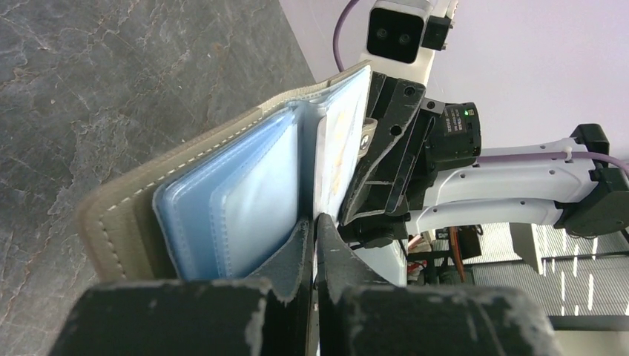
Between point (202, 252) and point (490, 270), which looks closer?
point (202, 252)

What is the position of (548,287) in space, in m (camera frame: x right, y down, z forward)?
(2.757, 1.309, 3.824)

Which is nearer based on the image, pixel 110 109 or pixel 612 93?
pixel 110 109

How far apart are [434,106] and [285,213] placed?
0.601ft

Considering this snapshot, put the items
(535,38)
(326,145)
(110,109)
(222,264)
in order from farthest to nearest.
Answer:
(535,38) > (110,109) > (326,145) > (222,264)

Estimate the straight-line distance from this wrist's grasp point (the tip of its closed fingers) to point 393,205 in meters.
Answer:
0.12

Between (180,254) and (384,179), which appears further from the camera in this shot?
(384,179)

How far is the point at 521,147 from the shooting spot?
38.0 centimetres

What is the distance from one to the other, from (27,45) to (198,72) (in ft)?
0.51

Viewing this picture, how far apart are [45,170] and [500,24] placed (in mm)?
675

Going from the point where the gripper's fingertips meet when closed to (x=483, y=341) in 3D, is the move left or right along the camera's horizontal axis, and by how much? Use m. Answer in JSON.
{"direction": "right", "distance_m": 0.017}

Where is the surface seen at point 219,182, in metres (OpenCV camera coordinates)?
(-0.025, 0.001, 0.080)

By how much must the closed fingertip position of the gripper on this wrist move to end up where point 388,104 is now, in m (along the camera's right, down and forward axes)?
(0.052, -0.073, 0.086)

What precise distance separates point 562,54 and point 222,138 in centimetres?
71.1

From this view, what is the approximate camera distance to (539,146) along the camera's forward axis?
0.38m

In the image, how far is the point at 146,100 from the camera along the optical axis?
0.28m

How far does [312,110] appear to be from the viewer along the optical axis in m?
0.12

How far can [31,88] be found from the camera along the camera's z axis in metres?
0.21

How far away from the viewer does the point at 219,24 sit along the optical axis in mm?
402

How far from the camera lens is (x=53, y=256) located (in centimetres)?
20.1

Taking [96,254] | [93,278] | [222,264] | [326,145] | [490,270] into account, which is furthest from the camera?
[490,270]

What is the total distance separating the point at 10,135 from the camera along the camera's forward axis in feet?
0.63

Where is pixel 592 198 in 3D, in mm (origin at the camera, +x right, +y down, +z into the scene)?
(307, 22, 358)

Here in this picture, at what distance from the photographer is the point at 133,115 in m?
0.27

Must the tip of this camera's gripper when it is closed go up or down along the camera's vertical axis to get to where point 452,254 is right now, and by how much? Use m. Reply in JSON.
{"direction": "down", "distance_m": 0.728}

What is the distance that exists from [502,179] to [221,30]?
0.39 m

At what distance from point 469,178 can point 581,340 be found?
4413mm
